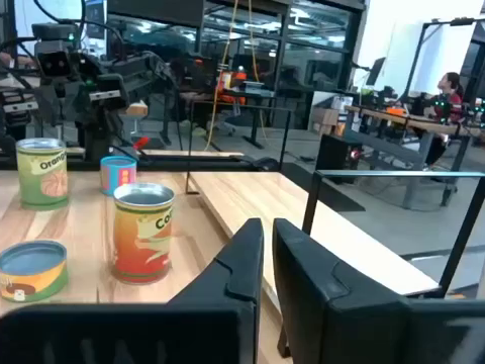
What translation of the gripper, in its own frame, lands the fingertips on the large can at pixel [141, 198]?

Left by 0.122 m, then down by 0.090 m, then forward by 0.240 m

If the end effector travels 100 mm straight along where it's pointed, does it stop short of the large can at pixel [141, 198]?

Yes

